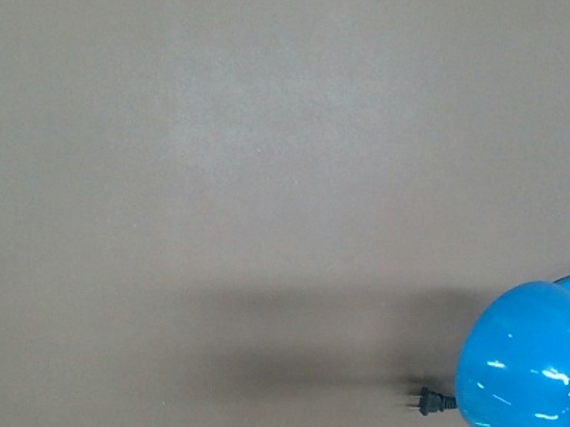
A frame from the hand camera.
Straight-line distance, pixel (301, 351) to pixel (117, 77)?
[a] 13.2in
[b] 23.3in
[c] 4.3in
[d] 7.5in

a

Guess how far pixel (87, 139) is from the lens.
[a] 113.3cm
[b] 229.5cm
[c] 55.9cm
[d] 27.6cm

c

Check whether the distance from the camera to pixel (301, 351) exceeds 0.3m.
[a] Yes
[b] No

a

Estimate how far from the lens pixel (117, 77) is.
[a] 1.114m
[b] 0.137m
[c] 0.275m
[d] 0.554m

d

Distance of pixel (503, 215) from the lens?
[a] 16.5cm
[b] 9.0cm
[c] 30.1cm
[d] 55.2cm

d

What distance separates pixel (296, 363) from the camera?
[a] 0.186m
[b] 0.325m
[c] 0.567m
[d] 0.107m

c

